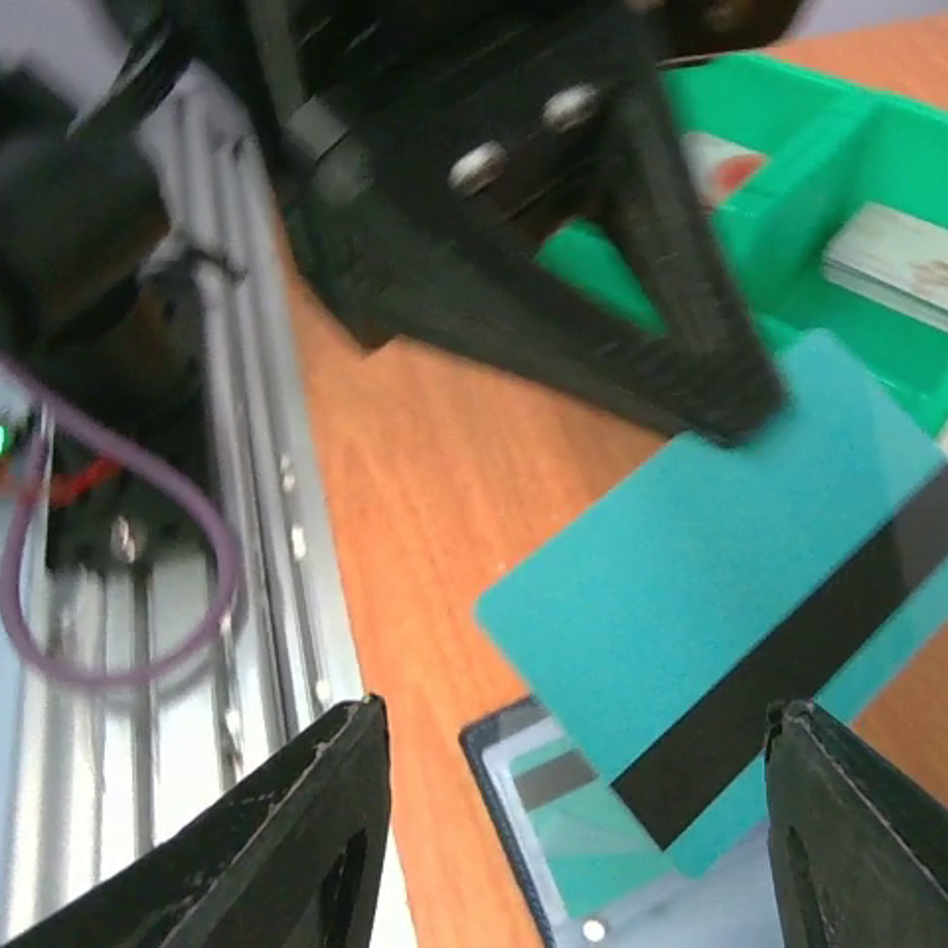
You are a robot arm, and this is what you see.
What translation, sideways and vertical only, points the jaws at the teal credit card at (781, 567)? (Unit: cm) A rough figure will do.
Right 3 centimetres, then up 0 centimetres.
